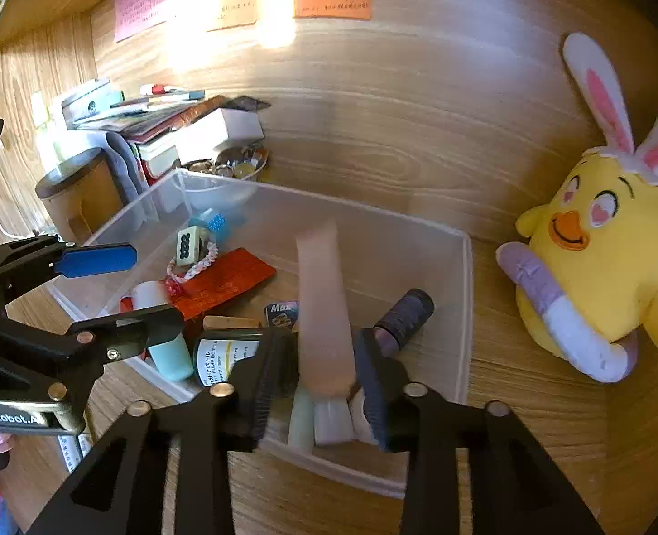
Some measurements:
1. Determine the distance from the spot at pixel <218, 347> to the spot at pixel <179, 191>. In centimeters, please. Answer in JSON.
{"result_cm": 17.2}
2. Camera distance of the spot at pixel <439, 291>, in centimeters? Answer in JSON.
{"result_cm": 19.3}
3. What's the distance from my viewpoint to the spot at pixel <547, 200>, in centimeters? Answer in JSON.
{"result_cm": 22.5}
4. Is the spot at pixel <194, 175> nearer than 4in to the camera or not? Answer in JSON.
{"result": false}
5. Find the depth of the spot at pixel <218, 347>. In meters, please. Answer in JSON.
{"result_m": 0.138}
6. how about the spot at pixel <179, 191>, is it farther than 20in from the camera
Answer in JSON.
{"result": false}
